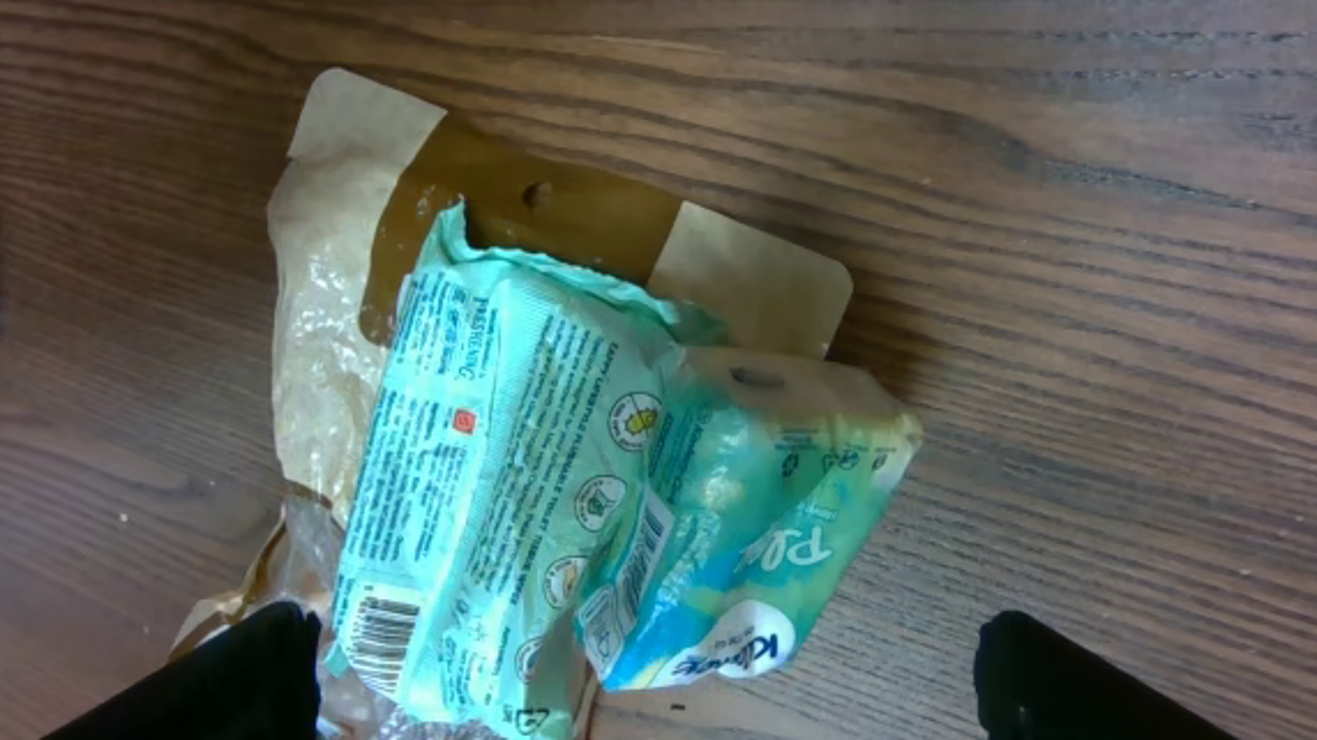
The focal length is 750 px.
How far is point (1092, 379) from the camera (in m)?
0.155
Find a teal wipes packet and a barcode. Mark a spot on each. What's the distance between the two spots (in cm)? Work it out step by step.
Teal wipes packet: at (517, 418), depth: about 16.3 cm
Barcode: at (384, 625), depth: about 17.6 cm
Gap in the image plane: about 6.1 cm
Depth gap = 17.6 - 16.3 = 1.3 cm
Total distance = sqrt(gap in the image plane^2 + depth gap^2) = sqrt(6.1^2 + 1.3^2) = 6.2 cm
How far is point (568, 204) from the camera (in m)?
0.181
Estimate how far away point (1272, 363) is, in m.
0.143
